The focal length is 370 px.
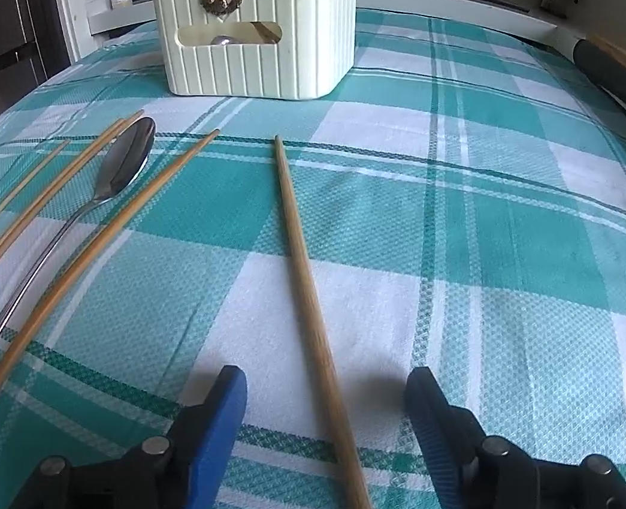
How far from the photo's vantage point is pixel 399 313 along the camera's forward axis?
141 mm

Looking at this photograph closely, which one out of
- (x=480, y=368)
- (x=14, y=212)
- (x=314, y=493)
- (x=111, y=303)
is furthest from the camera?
(x=14, y=212)

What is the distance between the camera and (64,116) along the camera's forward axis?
31.0 centimetres

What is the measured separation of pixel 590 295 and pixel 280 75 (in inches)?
10.20

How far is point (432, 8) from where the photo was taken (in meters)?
0.543

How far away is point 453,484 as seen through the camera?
0.061m

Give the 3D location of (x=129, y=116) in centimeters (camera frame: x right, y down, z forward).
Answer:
(-16.4, -12.6, 28.5)

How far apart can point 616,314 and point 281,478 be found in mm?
168

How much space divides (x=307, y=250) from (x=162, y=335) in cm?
7.3

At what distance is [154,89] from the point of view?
0.325m

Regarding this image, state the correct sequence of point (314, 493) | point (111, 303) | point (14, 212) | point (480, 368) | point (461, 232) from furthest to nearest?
1. point (14, 212)
2. point (461, 232)
3. point (111, 303)
4. point (480, 368)
5. point (314, 493)

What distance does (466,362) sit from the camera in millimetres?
125

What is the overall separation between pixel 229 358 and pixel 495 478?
0.099 m

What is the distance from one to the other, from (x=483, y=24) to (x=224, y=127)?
1.918 ft

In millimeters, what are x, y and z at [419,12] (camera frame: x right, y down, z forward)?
(191, -453, 556)

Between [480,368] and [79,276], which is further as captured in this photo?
[79,276]

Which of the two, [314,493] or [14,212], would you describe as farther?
[14,212]

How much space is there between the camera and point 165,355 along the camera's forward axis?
0.130 meters

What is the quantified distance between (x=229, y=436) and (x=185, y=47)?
0.301 m

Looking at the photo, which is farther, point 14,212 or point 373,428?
point 14,212

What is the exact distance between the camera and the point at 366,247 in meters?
0.166

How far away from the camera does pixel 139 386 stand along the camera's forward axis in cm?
12.0

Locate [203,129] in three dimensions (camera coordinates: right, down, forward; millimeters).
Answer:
(-80, -92, 251)
